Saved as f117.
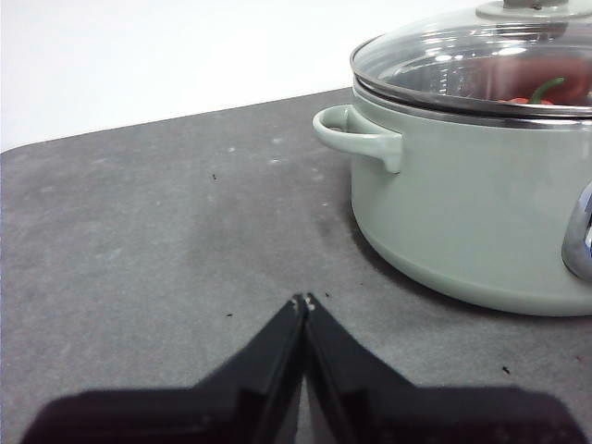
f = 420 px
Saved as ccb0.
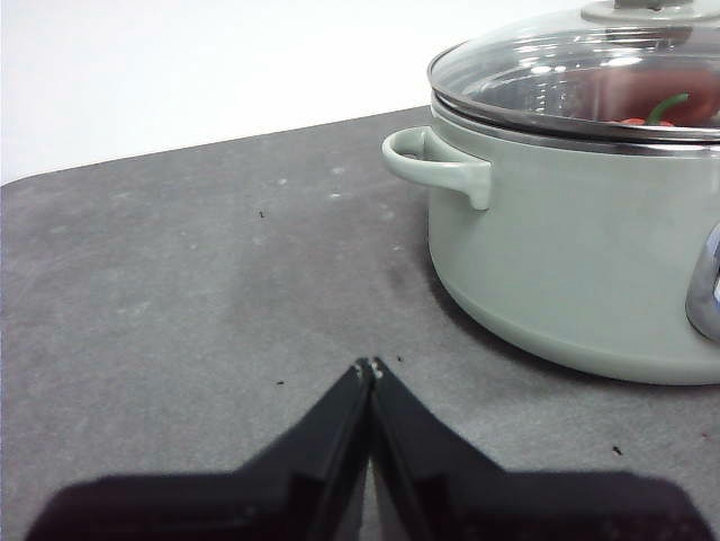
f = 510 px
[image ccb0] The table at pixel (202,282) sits 413 mm from the camera.
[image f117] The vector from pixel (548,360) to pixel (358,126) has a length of 182 mm.
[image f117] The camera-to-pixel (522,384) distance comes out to 235 mm.
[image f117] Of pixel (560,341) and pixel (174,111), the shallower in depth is pixel (560,341).
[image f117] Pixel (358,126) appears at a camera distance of 280 mm.
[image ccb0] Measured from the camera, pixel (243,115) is 737 mm away.
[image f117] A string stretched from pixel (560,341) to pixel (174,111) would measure 670 mm.
